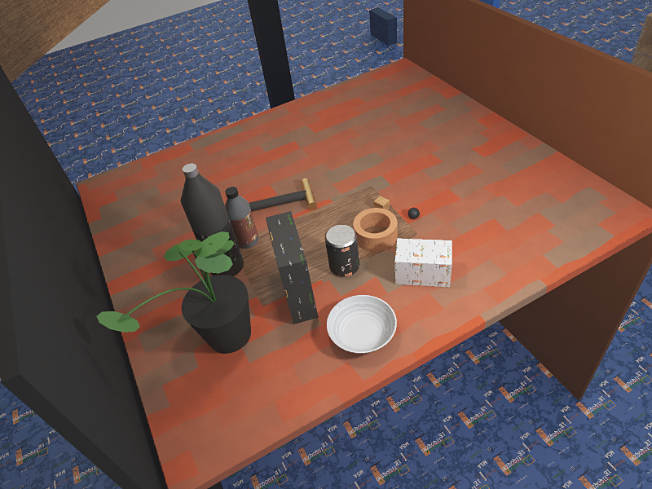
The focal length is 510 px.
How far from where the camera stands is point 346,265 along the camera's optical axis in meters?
1.182

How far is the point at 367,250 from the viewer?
126.6 centimetres

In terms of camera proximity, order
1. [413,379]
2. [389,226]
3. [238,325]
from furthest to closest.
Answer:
[413,379] > [389,226] > [238,325]

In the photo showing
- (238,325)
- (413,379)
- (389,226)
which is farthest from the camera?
(413,379)

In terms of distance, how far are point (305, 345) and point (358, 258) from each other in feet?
0.808

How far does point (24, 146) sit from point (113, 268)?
358 mm

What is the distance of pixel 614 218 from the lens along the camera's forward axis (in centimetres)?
125.0

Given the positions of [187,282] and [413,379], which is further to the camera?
[413,379]

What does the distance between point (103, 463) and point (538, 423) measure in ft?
5.229

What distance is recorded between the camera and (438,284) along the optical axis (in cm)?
116.0

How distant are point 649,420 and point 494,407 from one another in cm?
52.9

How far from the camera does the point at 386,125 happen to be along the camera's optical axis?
1.640 meters

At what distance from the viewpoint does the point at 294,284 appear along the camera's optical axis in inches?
41.08

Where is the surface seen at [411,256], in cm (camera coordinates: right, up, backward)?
(19.2, -2.6, -113.2)

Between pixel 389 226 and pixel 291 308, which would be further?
pixel 389 226

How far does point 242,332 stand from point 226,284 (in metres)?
0.107

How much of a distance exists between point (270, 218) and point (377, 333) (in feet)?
1.116

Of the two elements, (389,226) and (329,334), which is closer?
(329,334)

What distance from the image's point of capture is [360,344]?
107.7 cm

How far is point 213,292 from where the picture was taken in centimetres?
102.7

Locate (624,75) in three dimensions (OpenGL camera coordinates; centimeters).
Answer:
(69.0, 39.1, -117.2)

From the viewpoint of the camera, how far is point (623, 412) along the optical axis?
72.07 inches

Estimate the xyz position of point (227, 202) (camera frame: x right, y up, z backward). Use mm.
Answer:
(-239, 102, -1235)
